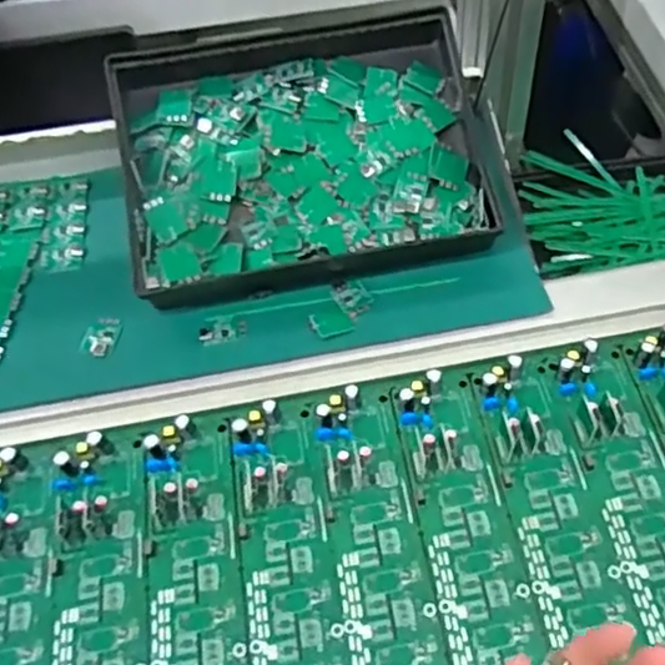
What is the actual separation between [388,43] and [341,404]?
0.263m

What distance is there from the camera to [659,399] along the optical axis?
17.22 inches

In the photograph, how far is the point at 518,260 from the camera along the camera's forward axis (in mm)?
487

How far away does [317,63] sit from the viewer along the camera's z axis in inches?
20.95

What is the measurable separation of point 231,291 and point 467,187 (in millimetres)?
168

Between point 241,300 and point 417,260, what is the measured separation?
11.5 centimetres

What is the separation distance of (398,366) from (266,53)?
0.240 m

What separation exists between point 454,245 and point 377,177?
69 mm

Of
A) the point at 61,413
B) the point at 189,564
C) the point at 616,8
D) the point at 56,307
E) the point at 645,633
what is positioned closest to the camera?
the point at 645,633

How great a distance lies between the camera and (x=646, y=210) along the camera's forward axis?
2.027ft

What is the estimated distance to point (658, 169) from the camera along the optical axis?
65.8 centimetres

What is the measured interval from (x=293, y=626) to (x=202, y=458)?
0.110 m

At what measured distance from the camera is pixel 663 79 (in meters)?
0.815

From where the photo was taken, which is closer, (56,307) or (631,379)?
(631,379)

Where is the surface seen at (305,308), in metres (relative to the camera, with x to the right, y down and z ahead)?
(-0.016, -0.015, 0.483)

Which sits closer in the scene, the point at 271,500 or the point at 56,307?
the point at 271,500

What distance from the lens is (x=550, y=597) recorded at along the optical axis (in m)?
0.383

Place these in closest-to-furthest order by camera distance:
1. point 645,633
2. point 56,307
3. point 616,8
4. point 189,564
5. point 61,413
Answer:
point 645,633, point 189,564, point 61,413, point 56,307, point 616,8

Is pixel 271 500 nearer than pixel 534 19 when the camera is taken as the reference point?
Yes

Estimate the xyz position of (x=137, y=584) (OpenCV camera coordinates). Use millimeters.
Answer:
(-100, 132, 411)

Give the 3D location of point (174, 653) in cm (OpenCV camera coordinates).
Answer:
(-7.7, 16.0, 38.8)

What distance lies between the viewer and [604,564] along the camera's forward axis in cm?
39.0

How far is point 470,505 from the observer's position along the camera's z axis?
41.5 cm
